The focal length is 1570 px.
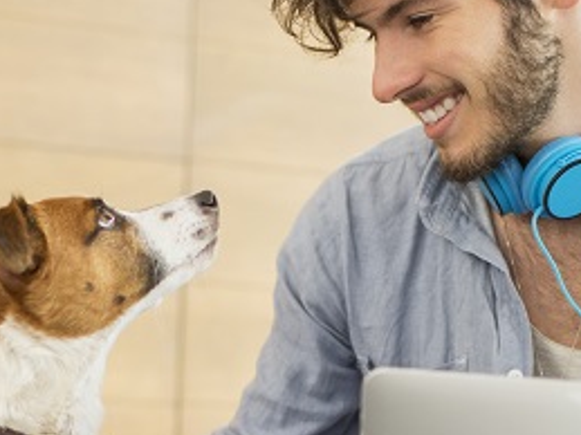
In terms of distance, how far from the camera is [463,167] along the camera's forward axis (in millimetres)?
1772

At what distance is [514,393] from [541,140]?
2.29ft

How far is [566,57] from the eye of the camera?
6.01 ft

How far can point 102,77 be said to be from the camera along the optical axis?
3665mm

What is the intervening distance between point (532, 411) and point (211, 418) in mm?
2602

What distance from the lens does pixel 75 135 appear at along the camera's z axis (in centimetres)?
362

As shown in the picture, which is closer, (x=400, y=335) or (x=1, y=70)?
(x=400, y=335)

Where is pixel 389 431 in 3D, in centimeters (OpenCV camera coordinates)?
(8, 16, 120)

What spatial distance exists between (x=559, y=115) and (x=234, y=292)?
80.0 inches

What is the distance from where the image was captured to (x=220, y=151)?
379cm

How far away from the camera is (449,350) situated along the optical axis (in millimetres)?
1776

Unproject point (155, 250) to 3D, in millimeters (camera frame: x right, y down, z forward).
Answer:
(-155, 38, 1811)

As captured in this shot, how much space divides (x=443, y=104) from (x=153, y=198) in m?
1.93

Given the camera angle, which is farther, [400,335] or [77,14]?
[77,14]

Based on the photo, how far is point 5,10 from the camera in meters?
3.56

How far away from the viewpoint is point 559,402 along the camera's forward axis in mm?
1154

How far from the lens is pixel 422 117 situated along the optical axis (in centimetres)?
185

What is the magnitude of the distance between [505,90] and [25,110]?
6.54 ft

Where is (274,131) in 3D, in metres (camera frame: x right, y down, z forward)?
(-0.04, -0.21, 3.87)

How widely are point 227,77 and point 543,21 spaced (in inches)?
80.3

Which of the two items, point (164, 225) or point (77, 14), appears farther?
point (77, 14)
